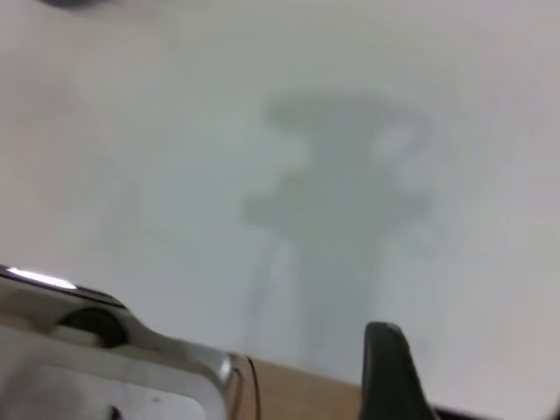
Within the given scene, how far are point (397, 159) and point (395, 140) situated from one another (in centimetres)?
1.7

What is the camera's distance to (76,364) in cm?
46.3

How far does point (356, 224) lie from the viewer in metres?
0.479

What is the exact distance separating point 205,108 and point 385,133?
0.158 meters

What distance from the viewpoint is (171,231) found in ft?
1.546

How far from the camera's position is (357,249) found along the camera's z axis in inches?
19.01

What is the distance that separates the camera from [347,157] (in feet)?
1.536

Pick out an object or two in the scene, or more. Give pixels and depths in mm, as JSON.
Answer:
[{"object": "metal bracket", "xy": [104, 351], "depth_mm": 477}]

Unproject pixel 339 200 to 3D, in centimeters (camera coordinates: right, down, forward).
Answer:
(5.8, -1.2, 47.4)

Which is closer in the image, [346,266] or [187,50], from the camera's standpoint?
[187,50]

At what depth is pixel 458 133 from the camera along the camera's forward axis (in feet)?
1.538

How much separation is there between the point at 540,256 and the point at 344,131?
0.216m

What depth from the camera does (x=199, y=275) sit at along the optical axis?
479 millimetres

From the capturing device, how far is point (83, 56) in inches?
17.51

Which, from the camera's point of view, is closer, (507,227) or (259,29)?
(259,29)

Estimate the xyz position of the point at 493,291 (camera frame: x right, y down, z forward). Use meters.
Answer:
(0.201, 0.072, 0.497)

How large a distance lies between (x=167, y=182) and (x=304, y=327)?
7.17 inches
